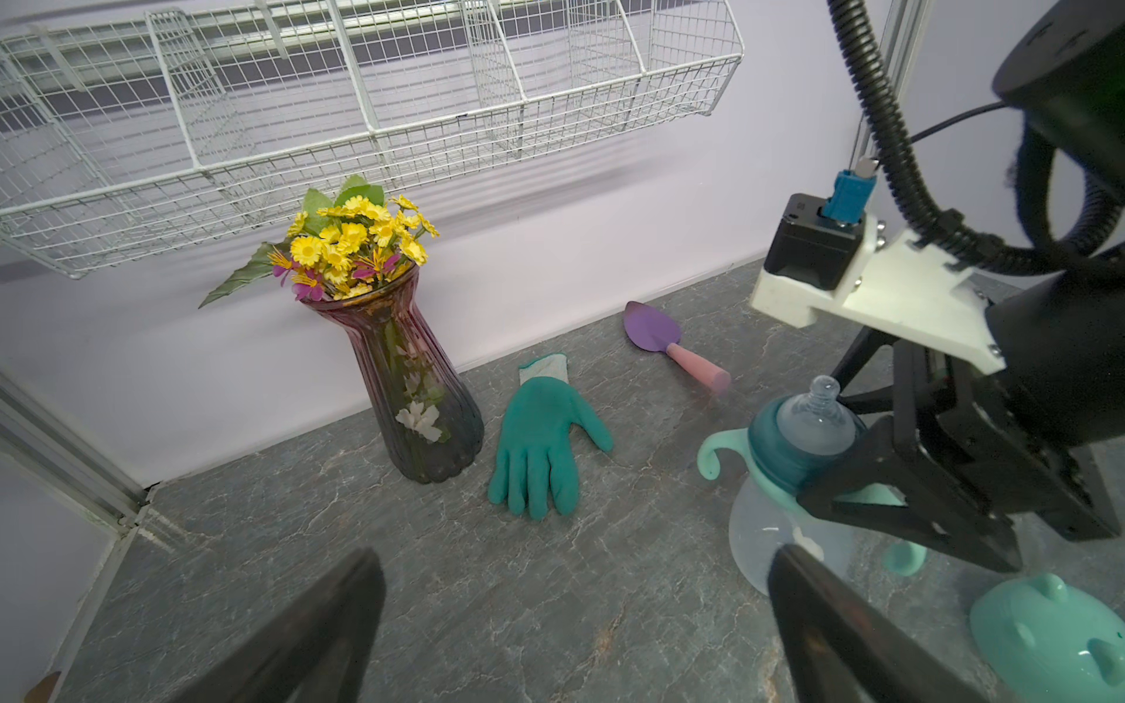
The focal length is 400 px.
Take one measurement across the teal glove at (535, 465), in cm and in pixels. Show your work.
Real size: about 13.6 cm
Edges: (509, 508), (579, 395)
Apparent size = sqrt((579 - 509)^2 + (508 - 395)^2) = 133 px
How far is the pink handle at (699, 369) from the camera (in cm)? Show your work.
Real size: about 8.8 cm
Edges: (666, 350), (728, 386)
Apparent size = sqrt((728 - 666)^2 + (386 - 350)^2) = 72 px
Distance from the camera = focal length * real size / apparent size = 400 * 8.8 / 72 = 48.9 cm
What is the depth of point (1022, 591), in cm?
25.4
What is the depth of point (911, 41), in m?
0.60
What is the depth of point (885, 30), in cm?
61.4
